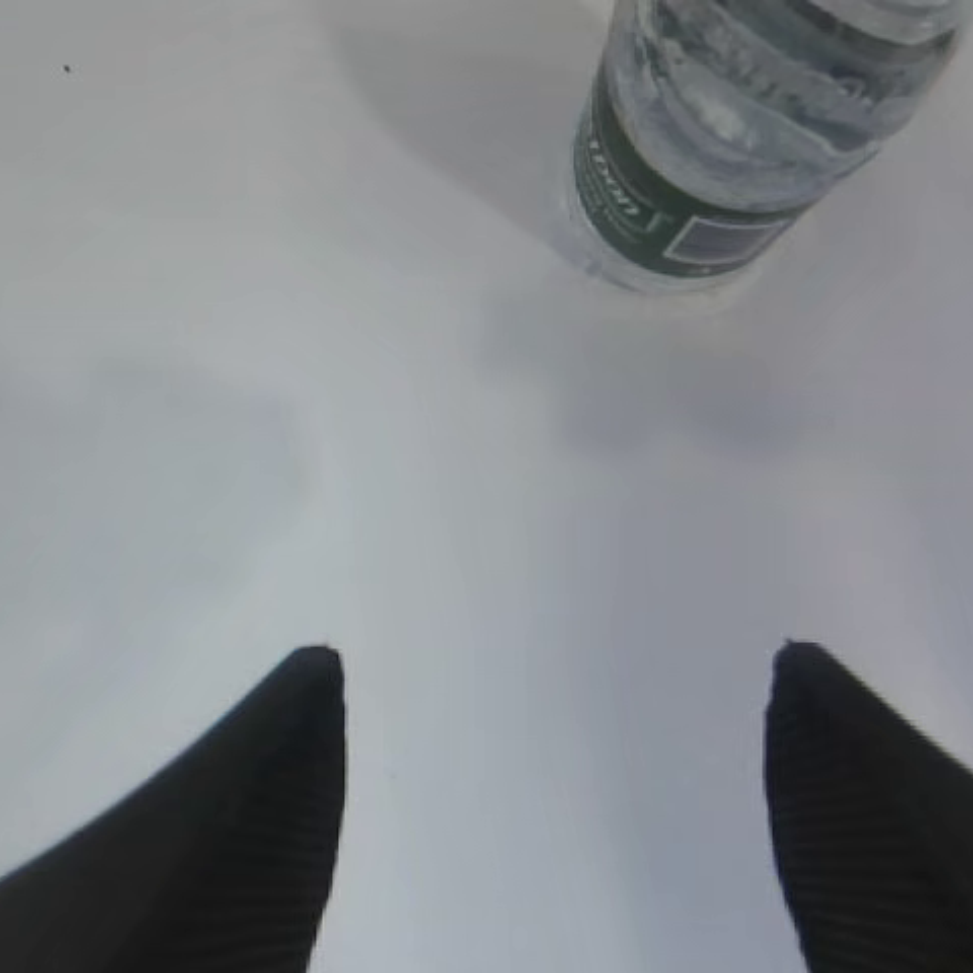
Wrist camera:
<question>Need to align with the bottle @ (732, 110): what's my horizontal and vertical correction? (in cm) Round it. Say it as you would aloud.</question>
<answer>right by three centimetres, up by seven centimetres</answer>
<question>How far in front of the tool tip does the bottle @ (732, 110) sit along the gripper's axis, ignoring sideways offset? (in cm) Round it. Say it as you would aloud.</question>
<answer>eight centimetres</answer>
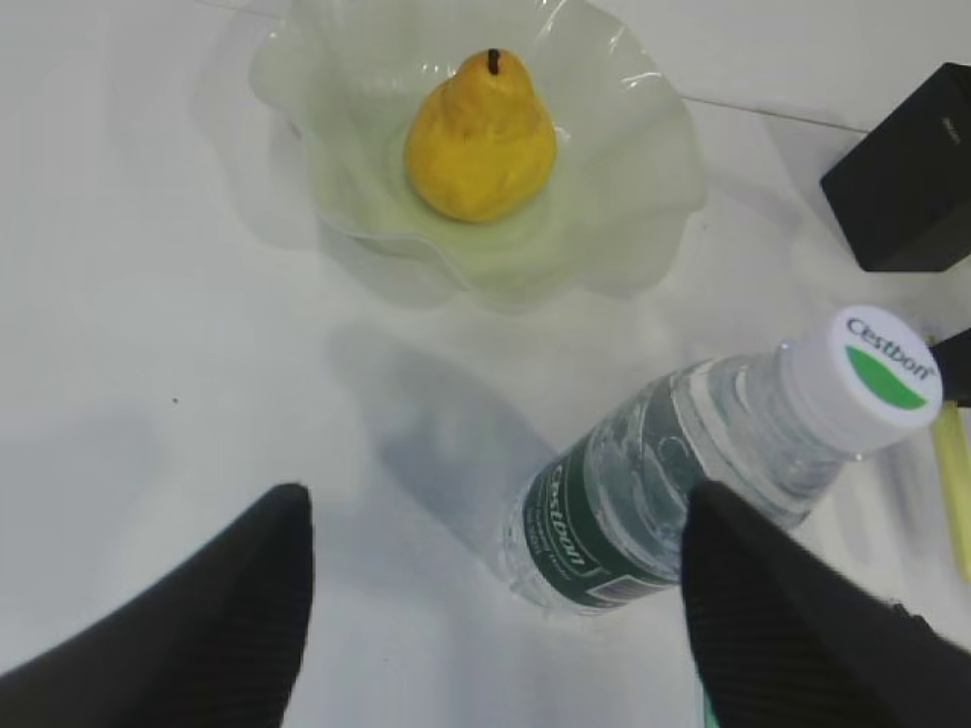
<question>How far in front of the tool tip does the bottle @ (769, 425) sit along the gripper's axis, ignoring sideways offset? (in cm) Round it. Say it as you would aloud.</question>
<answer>six centimetres</answer>
